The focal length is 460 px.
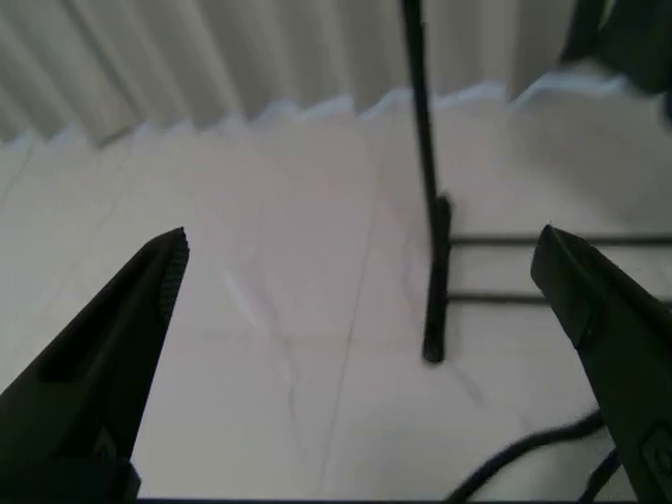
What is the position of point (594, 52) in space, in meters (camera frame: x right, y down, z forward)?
(0.374, -0.289, 0.666)

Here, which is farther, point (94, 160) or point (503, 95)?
point (94, 160)

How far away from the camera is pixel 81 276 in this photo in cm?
117.2

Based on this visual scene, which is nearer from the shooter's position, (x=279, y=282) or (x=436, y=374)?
(x=436, y=374)

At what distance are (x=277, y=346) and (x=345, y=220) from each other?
13.76 inches

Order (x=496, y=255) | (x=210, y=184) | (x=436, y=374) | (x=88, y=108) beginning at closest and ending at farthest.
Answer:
(x=436, y=374) < (x=496, y=255) < (x=210, y=184) < (x=88, y=108)

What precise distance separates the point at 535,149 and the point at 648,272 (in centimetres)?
40.2

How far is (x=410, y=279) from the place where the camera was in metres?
0.949

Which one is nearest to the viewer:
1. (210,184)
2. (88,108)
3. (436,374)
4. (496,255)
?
(436,374)

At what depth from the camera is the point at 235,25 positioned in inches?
49.37

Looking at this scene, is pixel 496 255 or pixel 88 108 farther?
pixel 88 108

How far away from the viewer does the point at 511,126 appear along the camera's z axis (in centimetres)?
118.2

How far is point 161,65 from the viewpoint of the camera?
133.8cm

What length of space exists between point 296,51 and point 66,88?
30.87 inches

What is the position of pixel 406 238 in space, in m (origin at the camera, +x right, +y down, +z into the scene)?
(0.156, -0.030, 1.020)

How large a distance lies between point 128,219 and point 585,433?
1.194 metres

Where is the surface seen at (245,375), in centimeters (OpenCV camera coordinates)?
(-17.7, 24.3, 88.8)

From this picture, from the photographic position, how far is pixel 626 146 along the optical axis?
3.457ft

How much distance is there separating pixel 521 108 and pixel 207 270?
91.3 cm

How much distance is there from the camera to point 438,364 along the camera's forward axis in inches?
32.27

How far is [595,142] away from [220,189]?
37.77 inches

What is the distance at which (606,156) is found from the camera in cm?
104.9

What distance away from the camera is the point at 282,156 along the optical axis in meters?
1.313
